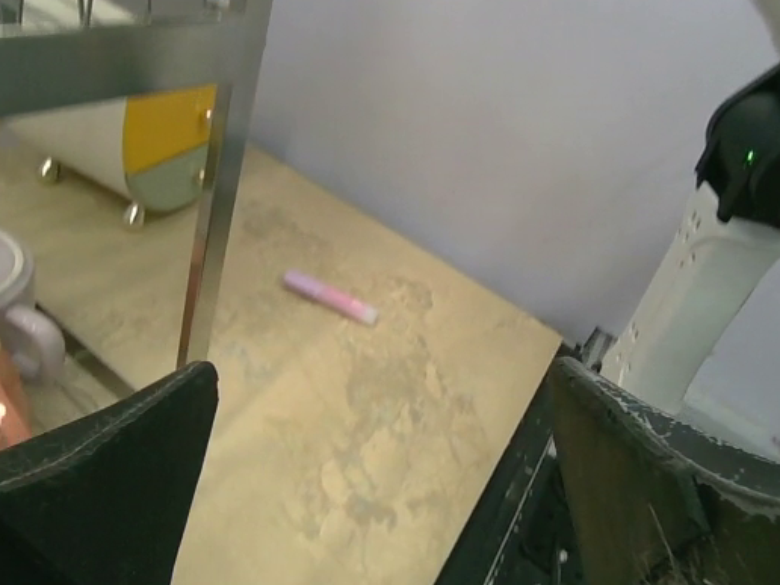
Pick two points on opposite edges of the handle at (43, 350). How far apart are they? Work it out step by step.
True span ≈ 5.7 cm
Endpoints: (25, 305), (55, 378)
Apparent span = √((55 - 25)² + (378 - 305)²) = 79 px
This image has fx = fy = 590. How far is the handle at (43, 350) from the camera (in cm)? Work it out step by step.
Depth = focal length · true span / apparent span = 590 · 5.7 / 79 = 42.6 cm
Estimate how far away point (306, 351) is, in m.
0.63
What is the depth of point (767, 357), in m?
0.74
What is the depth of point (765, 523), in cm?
5.9
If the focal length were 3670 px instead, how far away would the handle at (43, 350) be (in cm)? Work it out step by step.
Depth = focal length · true span / apparent span = 3670 · 5.7 / 79 = 264.8 cm
